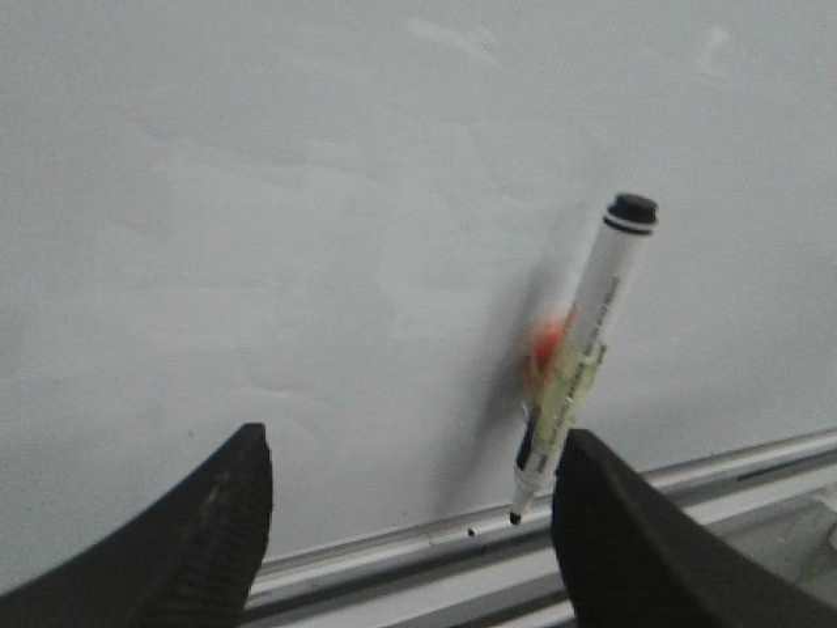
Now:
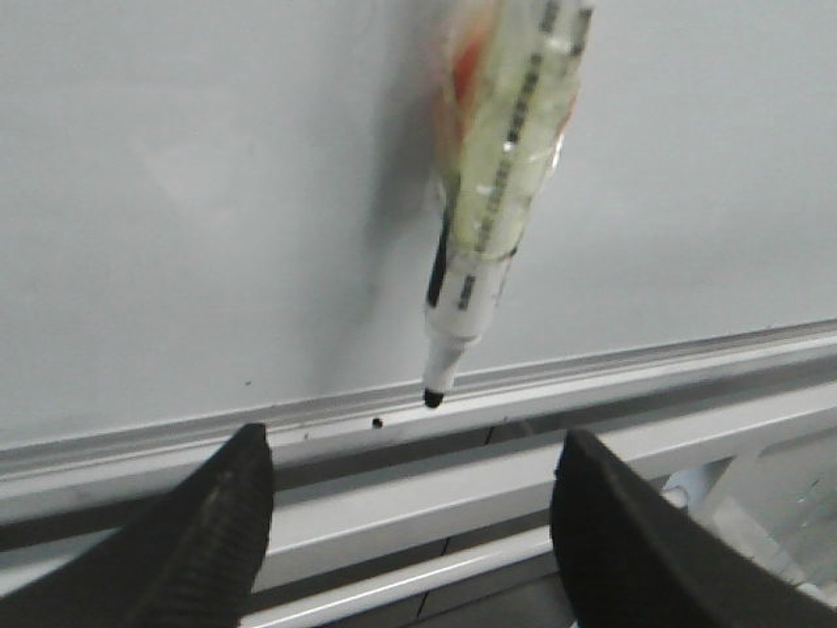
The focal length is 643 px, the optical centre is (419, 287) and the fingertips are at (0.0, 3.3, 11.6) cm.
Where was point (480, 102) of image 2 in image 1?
[553, 378]
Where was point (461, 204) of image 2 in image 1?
[540, 421]
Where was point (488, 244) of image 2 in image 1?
[555, 440]
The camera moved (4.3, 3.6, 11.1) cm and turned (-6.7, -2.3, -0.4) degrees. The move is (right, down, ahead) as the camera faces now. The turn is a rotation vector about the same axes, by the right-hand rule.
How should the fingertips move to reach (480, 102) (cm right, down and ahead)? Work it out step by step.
Same point in image 1: (553, 378)
Lens distortion: small
With the camera's turn undone = (553, 378) rotated by (6.7, 2.3, 0.4) degrees = (578, 304)
Disparity in y = 304 - 102 = 202 px
Pixels from centre = 304 - 287 = 17 px
Depth = (focal length · move down - pixels from centre · move ahead) / disparity = (643 · 3.6 - 17 · 11.1) / 202 = (2314.8 - 188.7) / 202 = 2126.1 / 202 = 10.5 cm
Right of the camera = (x - centre x) · depth / focal length = (480 - 419) · 10.5 / 643 = 1.0 cm
Down from the camera = (y - centre y) · depth / focal length = (102 - 287) · 10.5 / 643 = -3.0 cm
Offset = (right, down, depth) - fingertips = (1.0, -3.0, 10.5) - (0.0, 3.3, 11.6) = (1.0, -6.3, -1.1) cm
Would closing now pinch that exact spot? no
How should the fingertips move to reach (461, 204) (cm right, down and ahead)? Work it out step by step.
Same point in image 1: (540, 421)
Lens distortion: small
With the camera's turn undone = (540, 421) rotated by (6.7, 2.3, 0.4) degrees = (564, 346)
Disparity in y = 346 - 204 = 142 px
Pixels from centre = 346 - 287 = 59 px
Depth = (focal length · move down - pixels from centre · move ahead) / disparity = (643 · 3.6 - 59 · 11.1) / 142 = (2314.8 - 654.9) / 142 = 1659.9 / 142 = 11.7 cm
Right of the camera = (x - centre x) · depth / focal length = (461 - 419) · 11.7 / 643 = 0.8 cm
Down from the camera = (y - centre y) · depth / focal length = (204 - 287) · 11.7 / 643 = -1.5 cm
Offset = (right, down, depth) - fingertips = (0.8, -1.5, 11.7) - (0.0, 3.3, 11.6) = (0.8, -4.8, 0.1) cm
Would closing now pinch that exact spot? no
